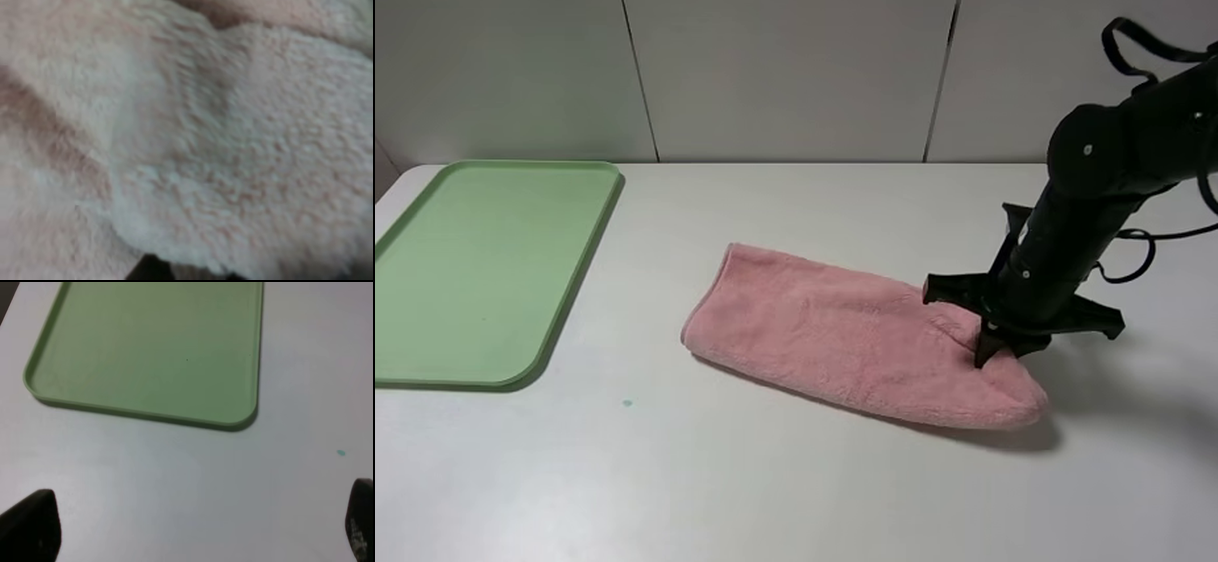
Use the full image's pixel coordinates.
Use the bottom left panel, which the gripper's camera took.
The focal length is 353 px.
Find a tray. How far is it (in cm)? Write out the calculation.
Location: (152, 346)
Edges: (36, 346), (259, 357)
Size in pixels = sqrt((259 - 36)**2 + (357 - 346)**2) = 223 px
Physical size ~ 27.4 cm
Depth = focal length * physical size / size in pixels = 353 * 27.4 / 223 = 43.4 cm
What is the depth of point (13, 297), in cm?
48.3
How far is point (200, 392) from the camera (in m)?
0.417
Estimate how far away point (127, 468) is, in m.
0.371
